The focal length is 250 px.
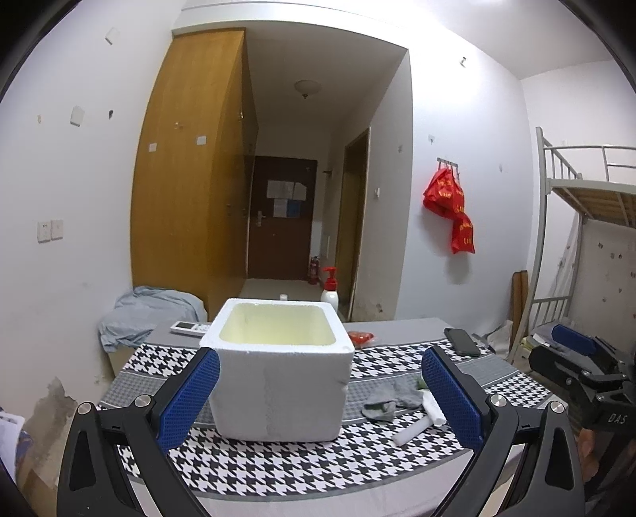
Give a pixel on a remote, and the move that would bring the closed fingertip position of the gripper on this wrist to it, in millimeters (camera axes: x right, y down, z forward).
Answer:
[189, 327], offset (-348, 101, 445)

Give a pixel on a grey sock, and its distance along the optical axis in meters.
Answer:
[391,397], 0.386 meters

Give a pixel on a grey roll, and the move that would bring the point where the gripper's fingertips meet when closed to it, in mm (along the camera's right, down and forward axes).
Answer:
(413,429), offset (148, 206, 182)

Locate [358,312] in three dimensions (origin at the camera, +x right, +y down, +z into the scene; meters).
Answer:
(0.374, 0.346, 2.351)

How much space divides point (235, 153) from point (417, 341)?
7.104ft

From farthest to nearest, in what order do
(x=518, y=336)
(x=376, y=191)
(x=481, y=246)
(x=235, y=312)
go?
(x=376, y=191), (x=481, y=246), (x=518, y=336), (x=235, y=312)

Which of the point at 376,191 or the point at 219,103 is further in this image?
the point at 376,191

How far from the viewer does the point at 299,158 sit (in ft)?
12.330

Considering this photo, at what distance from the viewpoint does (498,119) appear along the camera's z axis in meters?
1.460

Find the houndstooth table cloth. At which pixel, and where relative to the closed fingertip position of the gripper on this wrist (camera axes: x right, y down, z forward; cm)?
[278,464], offset (-5.6, 21.5, 12.2)

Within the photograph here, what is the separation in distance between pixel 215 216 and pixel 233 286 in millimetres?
1199

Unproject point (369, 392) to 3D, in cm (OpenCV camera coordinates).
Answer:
(9.6, 22.2, 42.7)

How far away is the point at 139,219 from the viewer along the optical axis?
50.01 inches

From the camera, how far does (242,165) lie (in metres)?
2.506

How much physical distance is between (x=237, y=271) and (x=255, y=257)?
3.746 ft

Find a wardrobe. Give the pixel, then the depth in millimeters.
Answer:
(190, 191), 1312 millimeters

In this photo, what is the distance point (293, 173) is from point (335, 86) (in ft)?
6.132

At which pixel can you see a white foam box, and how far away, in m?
[279,370], 0.258 m

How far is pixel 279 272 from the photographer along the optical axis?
4.149m

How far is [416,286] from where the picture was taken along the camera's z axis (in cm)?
162.9

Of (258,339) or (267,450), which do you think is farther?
(258,339)

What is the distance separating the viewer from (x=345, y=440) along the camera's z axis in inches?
12.01

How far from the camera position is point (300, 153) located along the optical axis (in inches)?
147.31
